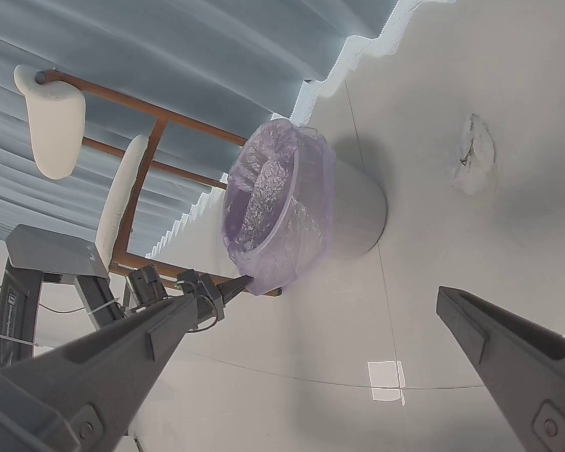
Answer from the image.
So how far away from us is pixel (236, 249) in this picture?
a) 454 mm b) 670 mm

a)

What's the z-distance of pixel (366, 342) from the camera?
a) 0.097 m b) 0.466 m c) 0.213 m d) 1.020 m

b)

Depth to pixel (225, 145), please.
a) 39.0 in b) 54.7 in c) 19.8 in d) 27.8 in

a)

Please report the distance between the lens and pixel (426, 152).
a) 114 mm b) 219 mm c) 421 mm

c)

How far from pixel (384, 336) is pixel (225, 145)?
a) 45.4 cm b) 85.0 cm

b)

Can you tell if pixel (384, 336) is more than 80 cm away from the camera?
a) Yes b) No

b)

